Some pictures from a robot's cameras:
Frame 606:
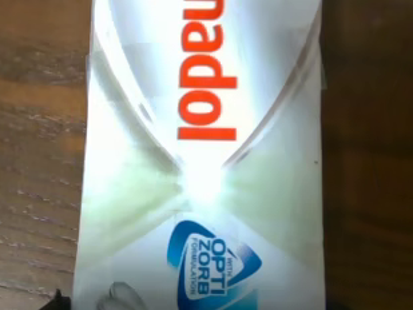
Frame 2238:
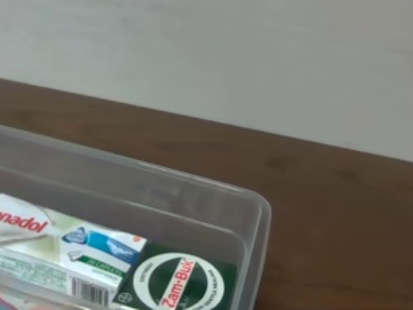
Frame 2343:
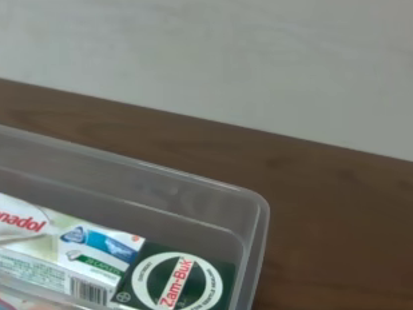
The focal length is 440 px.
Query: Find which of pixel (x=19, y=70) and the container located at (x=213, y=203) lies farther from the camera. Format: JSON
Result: {"estimate": "pixel (x=19, y=70)"}
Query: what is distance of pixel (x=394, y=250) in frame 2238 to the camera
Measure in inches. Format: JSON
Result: {"estimate_in": 16.4}
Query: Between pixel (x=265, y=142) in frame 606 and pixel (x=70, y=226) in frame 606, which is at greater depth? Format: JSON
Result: {"estimate": "pixel (x=70, y=226) in frame 606"}
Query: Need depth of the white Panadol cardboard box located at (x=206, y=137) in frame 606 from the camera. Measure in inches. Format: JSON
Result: {"estimate_in": 3.4}
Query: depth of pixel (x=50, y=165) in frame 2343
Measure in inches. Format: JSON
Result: {"estimate_in": 12.3}
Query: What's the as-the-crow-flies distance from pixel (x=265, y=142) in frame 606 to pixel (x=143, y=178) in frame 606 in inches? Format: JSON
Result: {"estimate_in": 1.0}
